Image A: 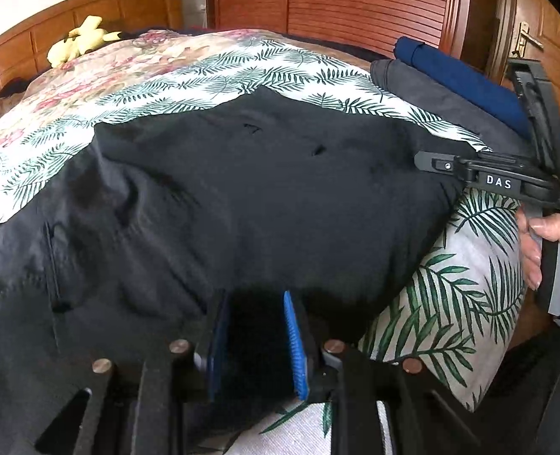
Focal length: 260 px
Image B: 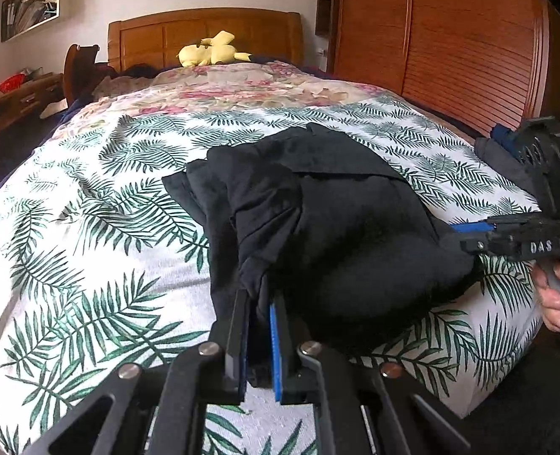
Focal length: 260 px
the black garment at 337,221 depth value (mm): 159
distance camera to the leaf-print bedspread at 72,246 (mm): 211
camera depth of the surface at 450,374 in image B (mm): 145
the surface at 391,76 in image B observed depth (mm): 1125
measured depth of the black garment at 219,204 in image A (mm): 175
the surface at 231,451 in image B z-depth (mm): 104
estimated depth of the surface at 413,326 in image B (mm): 180
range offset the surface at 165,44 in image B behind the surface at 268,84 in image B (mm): 226
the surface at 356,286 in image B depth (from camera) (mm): 141
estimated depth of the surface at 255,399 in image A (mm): 107
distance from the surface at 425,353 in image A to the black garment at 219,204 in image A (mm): 169
